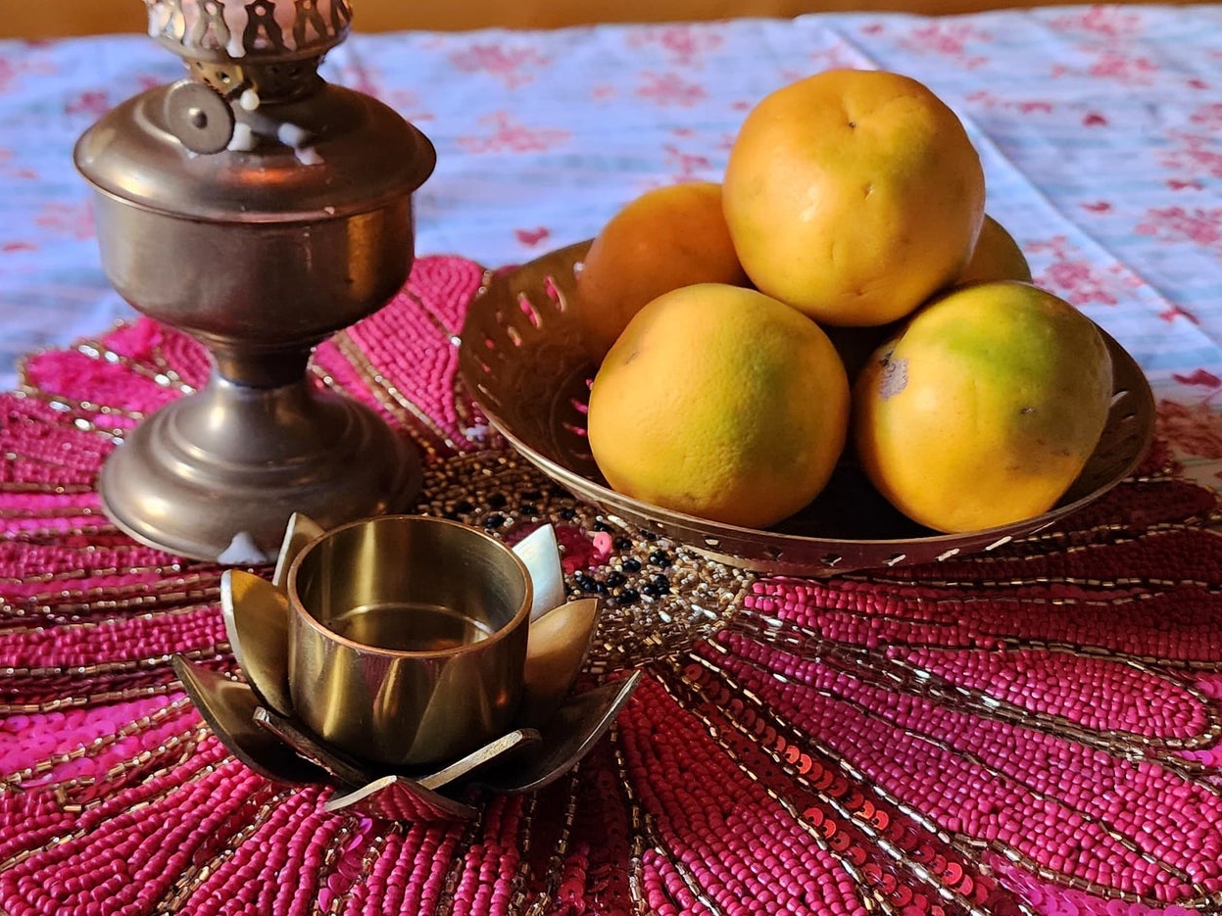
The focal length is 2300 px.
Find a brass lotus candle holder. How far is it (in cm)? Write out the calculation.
Location: (409, 668)
Edges: (174, 662), (637, 673)
Size in the image = sqrt((637 - 174)^2 + (673 - 662)^2) = 463 px
True size ≈ 10.6 cm
Depth = focal length * true size / size in the image = 2300 * 10.6 / 463 = 52.7 cm
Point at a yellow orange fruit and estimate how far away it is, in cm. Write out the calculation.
Location: (718, 406)
Edges: (589, 396), (846, 416)
Size in the image = sqrt((846 - 589)^2 + (416 - 396)^2) = 258 px
True size ≈ 6.4 cm
Depth = focal length * true size / size in the image = 2300 * 6.4 / 258 = 57.1 cm
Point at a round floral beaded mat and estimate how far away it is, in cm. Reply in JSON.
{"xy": [619, 887], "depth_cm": 51.4}
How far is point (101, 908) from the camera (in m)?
0.502
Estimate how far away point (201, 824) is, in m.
0.522
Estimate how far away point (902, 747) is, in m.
0.559
